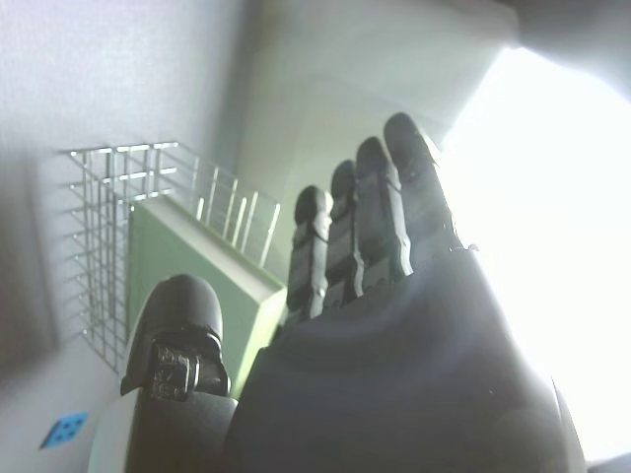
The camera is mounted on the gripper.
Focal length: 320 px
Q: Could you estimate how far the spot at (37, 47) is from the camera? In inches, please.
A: 8.7in.
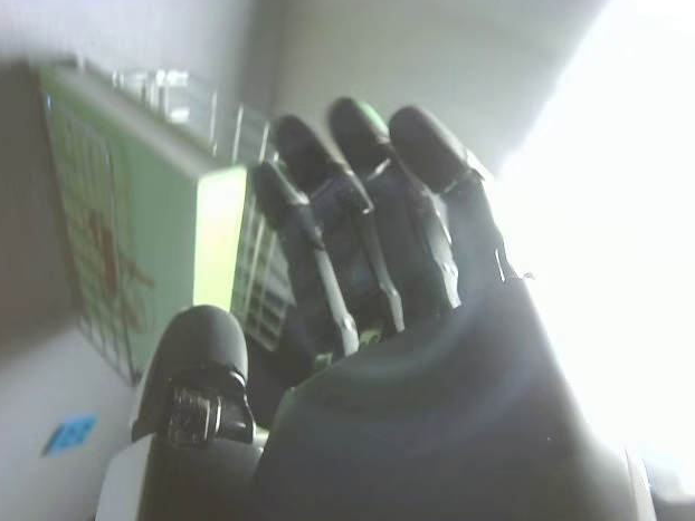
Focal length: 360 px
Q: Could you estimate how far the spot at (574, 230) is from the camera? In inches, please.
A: 15.0in.
